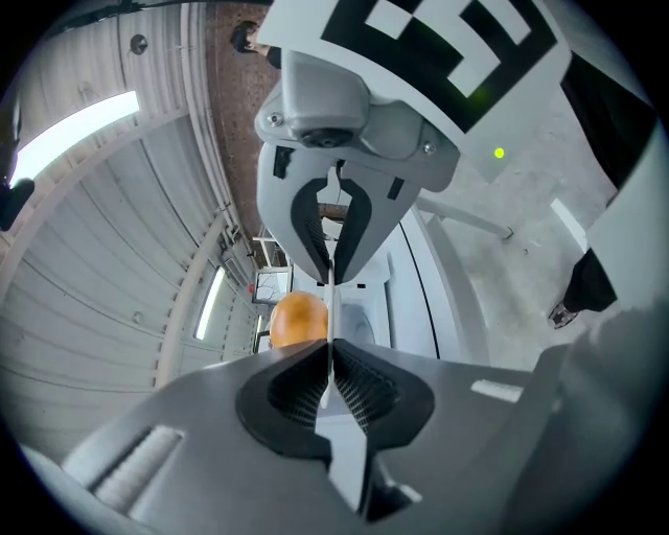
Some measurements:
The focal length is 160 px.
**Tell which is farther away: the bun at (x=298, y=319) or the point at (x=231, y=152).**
point at (x=231, y=152)

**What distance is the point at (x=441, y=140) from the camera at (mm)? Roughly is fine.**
72

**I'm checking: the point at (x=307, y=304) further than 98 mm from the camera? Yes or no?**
Yes.

